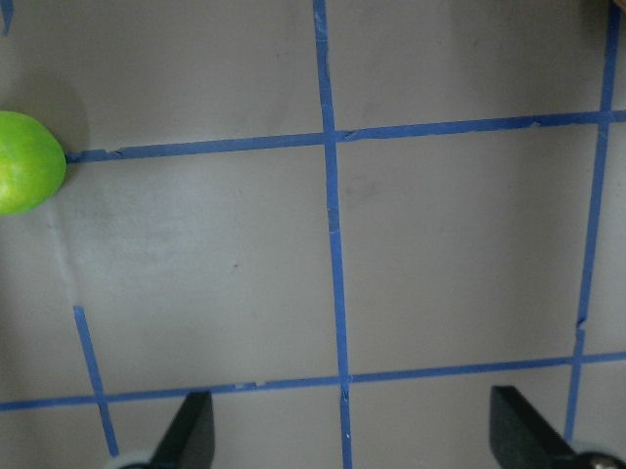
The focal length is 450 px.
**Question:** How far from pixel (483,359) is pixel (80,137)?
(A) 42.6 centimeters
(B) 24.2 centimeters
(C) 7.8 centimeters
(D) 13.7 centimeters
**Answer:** (A)

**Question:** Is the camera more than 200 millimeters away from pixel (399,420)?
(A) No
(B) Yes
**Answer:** (B)

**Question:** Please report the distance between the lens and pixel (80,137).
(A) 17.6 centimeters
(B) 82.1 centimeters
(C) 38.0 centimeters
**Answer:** (C)

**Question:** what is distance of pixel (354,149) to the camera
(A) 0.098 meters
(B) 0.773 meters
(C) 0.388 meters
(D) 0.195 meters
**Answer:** (C)

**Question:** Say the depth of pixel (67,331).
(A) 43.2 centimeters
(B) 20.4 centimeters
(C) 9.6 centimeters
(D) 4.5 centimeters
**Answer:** (A)

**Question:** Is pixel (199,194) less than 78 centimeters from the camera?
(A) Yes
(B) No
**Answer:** (A)

